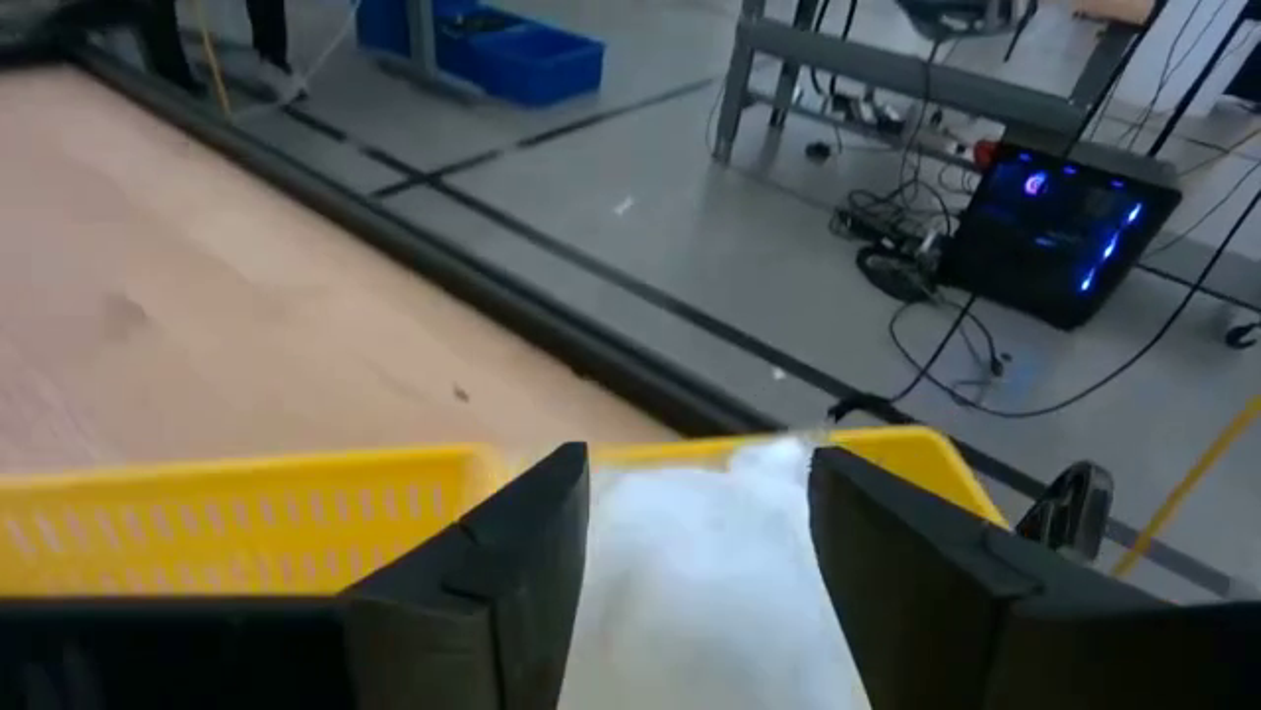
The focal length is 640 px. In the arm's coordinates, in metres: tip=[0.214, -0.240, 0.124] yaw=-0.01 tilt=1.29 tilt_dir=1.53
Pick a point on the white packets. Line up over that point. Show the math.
White packets: at (710, 574)
Spot straight below the gripper: (645, 680)
Gap right in the image ≈ 0.016 m
Gap up in the image ≈ 0.021 m
Image right, in the arm's axes = (cos(yaw), sin(yaw)) = (cos(-0.01), sin(-0.01)) = (1.000, -0.010)
Image up, in the arm's axes = (-sin(yaw), cos(yaw)) = (0.010, 1.000)
Move = gap right · image right + gap up · image up = 0.016 · (1.000, -0.010) + 0.021 · (0.010, 1.000) = (0.016, 0.021) m
Target = tip + move = (0.214, -0.240) + (0.016, 0.021) = (0.230, -0.219) m
Length of the move = √(0.016² + 0.021²) = 0.026 m
Already lined up (within 0.02 m)? 0.026 ≥ 0.02, so no
